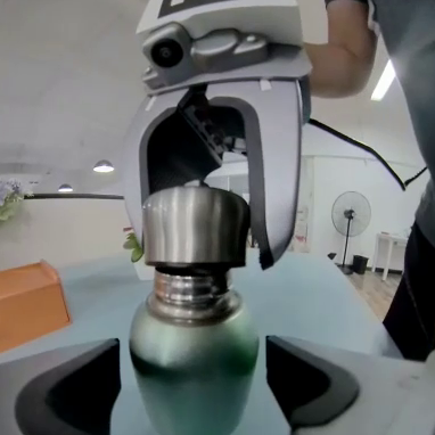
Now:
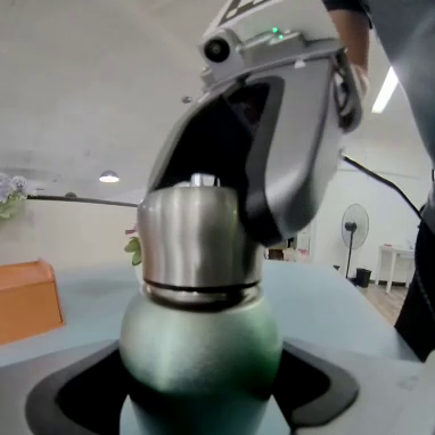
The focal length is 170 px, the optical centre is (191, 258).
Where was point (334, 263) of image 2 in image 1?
[330, 251]
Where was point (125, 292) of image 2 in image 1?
[127, 287]
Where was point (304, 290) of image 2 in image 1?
[297, 282]
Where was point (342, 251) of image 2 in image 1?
[339, 238]
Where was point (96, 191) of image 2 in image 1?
[91, 182]
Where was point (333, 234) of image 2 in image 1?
[330, 221]
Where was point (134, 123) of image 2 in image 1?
[128, 111]
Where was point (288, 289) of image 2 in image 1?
[282, 281]
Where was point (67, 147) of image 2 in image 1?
[60, 139]
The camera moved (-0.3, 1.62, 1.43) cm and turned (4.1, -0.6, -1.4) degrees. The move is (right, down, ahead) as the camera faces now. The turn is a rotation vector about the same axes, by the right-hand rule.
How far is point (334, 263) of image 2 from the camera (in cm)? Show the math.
Same point in image 1: (330, 251)
Lens distortion: too large to triangulate
Depth: about 250.7 cm
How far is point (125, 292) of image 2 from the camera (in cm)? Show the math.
Same point in image 1: (127, 287)
Lens distortion: small
Without the rotation = (127, 287) rotated by (-4.1, 0.6, 1.4) degrees = (127, 298)
Shift in y = 298 - 292 = 6 px, too small to triangulate
Depth: about 35.1 cm
